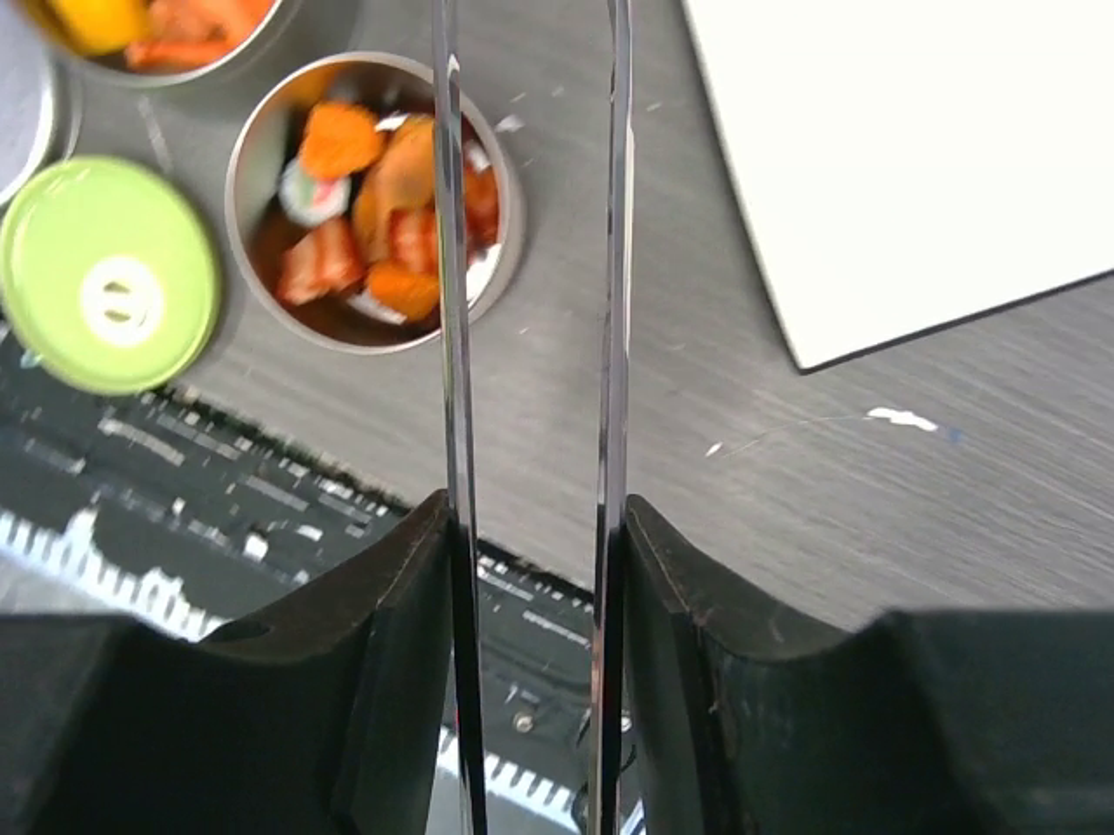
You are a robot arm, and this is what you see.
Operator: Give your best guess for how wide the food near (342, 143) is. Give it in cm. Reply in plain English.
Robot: For the food near (342, 143), the width is 3.1 centimetres.
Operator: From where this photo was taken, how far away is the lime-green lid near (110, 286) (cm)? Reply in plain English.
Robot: From where the picture was taken, the lime-green lid near (110, 286) is about 34.2 centimetres away.
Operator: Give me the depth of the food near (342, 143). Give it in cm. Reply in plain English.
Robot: From the viewpoint of this photo, the food near (342, 143) is 28.0 centimetres away.
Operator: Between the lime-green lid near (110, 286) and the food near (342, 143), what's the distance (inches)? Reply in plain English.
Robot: As the crow flies, the lime-green lid near (110, 286) to the food near (342, 143) is 6.2 inches.
